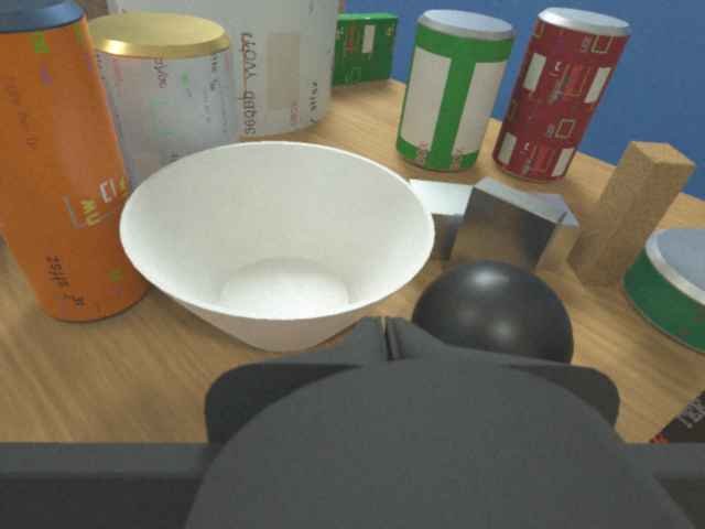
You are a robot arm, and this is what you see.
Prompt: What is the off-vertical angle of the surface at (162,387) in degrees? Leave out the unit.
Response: 90

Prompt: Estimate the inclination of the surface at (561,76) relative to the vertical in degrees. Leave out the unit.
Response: 0

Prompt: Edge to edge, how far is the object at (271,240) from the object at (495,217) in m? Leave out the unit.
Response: 0.031

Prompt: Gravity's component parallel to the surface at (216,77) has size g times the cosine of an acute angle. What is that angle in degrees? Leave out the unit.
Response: 0

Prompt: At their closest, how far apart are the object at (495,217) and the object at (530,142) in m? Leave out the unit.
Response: 0.144

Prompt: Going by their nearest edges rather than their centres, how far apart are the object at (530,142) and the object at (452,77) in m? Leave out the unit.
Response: 0.014

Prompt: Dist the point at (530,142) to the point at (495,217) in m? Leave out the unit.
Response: 0.163

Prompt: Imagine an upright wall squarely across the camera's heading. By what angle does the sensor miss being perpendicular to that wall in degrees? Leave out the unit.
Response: 50

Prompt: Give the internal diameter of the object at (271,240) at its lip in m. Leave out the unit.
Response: 0.130

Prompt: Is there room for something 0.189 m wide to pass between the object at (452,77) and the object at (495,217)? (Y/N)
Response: N

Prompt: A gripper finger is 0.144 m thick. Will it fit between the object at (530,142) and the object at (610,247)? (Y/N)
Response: N

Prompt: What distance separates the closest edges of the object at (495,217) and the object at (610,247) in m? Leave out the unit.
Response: 0.050

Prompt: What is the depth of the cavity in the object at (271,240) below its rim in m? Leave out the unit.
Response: 0.056

